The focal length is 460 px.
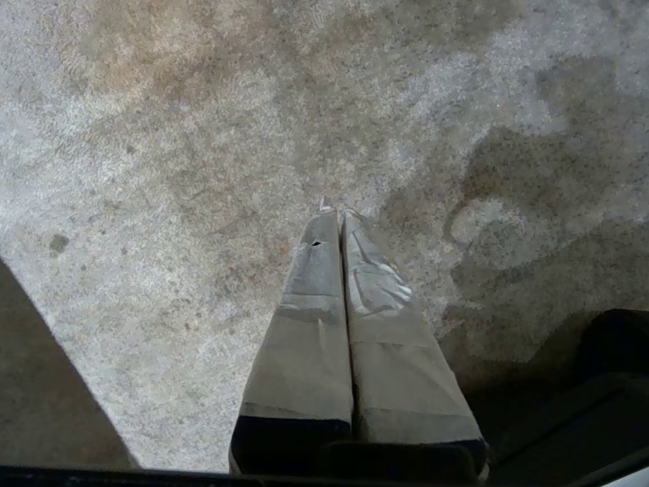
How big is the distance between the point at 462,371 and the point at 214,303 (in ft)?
0.962

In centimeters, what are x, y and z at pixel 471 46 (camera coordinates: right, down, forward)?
(13.9, -18.8, 44.4)

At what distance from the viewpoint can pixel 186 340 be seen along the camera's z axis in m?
0.515

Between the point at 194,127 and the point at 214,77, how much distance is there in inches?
2.10

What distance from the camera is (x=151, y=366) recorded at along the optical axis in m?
0.523

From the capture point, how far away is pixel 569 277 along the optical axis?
1.656 ft

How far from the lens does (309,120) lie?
18.01 inches

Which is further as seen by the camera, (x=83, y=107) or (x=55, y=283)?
(x=55, y=283)

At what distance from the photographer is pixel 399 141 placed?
18.31 inches

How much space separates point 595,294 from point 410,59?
0.320m

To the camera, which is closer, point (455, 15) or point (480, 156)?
point (455, 15)

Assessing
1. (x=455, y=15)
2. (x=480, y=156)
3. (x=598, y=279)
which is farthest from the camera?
(x=598, y=279)

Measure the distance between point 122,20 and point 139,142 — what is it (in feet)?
0.384

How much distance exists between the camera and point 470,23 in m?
0.439

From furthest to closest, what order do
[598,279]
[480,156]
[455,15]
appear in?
[598,279]
[480,156]
[455,15]

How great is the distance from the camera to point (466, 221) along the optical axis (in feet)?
1.599

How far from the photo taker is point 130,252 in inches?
19.26

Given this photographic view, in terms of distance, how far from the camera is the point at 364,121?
0.459m

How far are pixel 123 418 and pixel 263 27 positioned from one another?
0.475 meters

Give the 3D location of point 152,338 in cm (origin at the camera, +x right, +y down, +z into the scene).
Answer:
(-20.0, 11.0, 51.5)

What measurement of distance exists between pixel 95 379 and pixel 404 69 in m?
0.491

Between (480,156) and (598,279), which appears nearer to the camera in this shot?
(480,156)

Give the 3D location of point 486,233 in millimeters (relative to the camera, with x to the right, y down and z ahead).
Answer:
(169, -10, 491)
